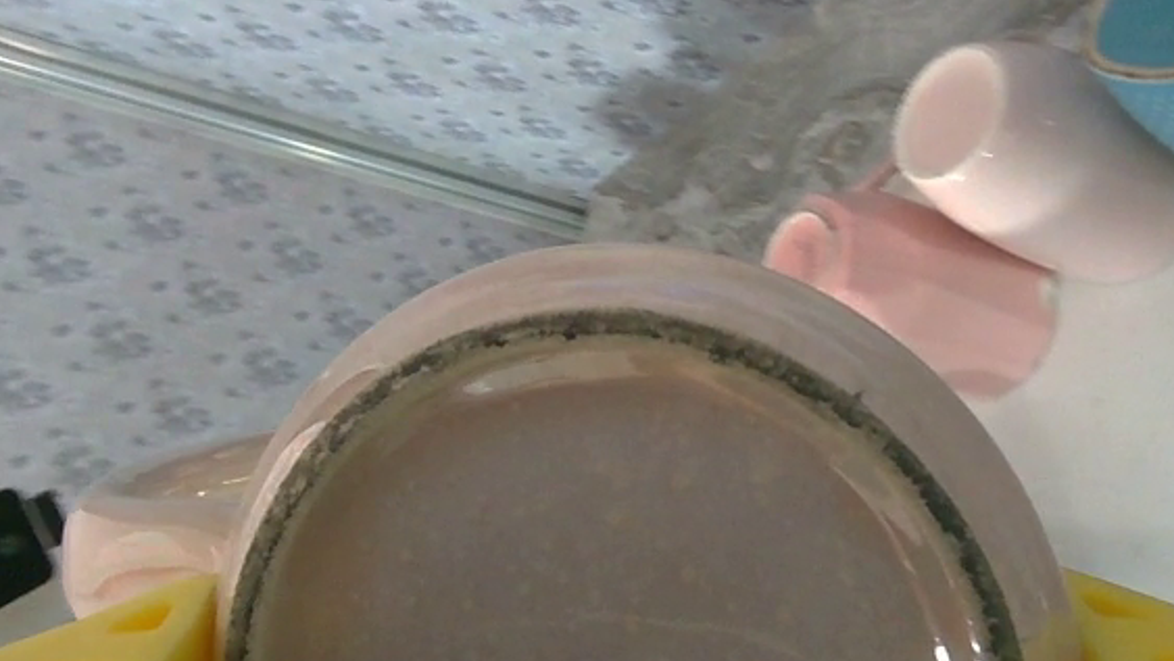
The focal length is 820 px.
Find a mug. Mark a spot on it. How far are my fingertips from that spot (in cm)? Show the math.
Where the fingertips would meet: at (620, 622), depth ≈ 9.3 cm
Mug: at (1010, 136), depth ≈ 27.7 cm
Ahead = object depth - fingertip depth = 27.7 - 9.3 = 18.4 cm
Right of the fingertips ≈ 13.5 cm
Down from the fingertips ≈ -9.6 cm
Total distance = √(ahead² + right² + down²) = √(18.4² + 13.5² + (-9.6)²) = 24.8 cm
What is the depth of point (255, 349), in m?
0.785
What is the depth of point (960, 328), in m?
0.339
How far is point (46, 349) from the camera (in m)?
0.709
